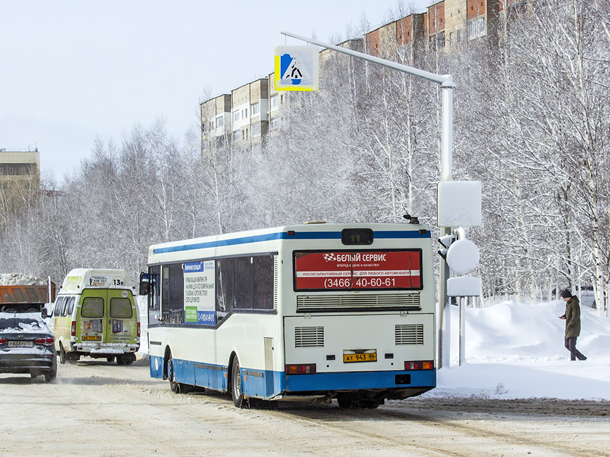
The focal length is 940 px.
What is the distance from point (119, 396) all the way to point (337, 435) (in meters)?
6.65

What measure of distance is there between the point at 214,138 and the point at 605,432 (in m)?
45.7

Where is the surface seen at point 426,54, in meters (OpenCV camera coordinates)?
(6.05, -8.72, 46.99)

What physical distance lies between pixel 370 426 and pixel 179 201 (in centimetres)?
4592

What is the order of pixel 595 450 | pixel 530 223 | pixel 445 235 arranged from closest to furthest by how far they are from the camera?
pixel 595 450 < pixel 445 235 < pixel 530 223

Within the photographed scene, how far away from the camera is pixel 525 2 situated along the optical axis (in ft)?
117

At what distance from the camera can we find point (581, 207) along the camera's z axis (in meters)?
30.4

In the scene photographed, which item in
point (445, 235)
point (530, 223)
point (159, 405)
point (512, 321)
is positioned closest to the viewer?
point (159, 405)

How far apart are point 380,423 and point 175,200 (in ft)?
149

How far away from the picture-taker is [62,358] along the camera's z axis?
26.7 m

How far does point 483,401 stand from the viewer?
50.5ft

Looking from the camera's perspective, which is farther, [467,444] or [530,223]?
[530,223]

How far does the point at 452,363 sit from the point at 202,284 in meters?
5.97

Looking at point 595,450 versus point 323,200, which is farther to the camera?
point 323,200

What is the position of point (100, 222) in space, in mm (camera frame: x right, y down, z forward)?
(-13991, -389, 63952)

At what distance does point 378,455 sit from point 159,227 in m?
48.8

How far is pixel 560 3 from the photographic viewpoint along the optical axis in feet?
103

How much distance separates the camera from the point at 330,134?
2111 inches

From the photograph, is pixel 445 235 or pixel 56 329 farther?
pixel 56 329

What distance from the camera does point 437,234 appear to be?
134 feet

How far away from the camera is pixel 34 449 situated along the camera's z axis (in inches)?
419

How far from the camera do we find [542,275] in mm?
37358

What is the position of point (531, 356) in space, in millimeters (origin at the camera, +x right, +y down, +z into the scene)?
(5196, 2943, 21610)
